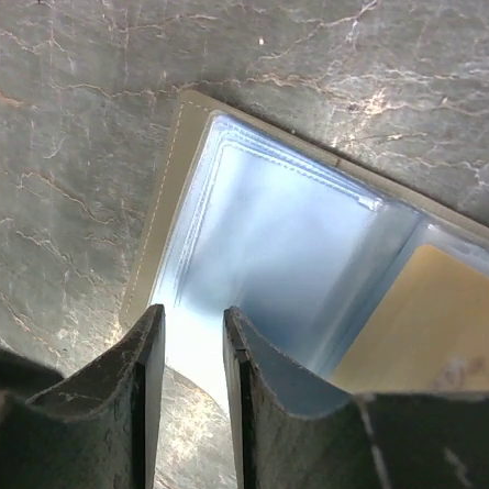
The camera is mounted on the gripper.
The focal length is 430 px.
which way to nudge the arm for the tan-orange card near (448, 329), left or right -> right
